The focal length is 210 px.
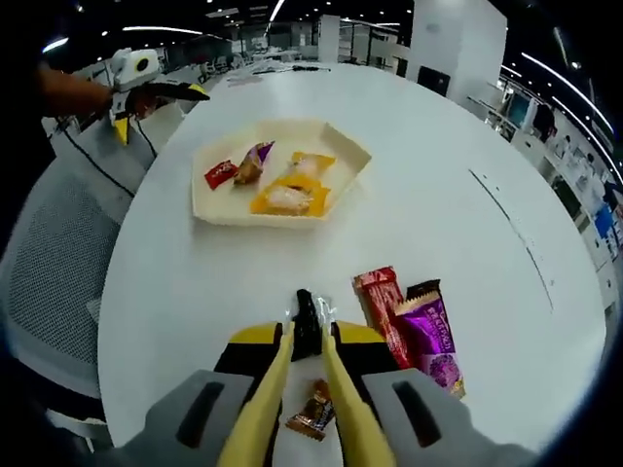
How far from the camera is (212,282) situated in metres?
0.16

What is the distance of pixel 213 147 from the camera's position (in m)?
0.24

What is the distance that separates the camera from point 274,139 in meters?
0.29

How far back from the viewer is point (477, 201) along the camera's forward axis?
22.8cm

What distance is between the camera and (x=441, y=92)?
1.69 meters

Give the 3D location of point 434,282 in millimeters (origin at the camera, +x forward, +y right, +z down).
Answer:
(145, 105, 40)

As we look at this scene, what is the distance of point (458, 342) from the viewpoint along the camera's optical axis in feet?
0.40

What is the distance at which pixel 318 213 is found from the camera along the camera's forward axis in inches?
6.80

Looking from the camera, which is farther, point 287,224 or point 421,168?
point 421,168

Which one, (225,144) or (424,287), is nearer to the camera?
(424,287)

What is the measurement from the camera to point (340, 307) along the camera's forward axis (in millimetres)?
150

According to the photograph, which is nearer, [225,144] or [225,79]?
[225,144]

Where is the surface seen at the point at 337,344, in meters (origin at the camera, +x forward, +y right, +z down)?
(0.080, 0.013, 0.048)

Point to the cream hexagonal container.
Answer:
[282,173]

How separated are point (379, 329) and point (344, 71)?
1.25 metres

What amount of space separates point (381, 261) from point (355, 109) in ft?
1.33

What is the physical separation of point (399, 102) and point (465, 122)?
288mm

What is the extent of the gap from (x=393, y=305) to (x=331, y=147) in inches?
8.67
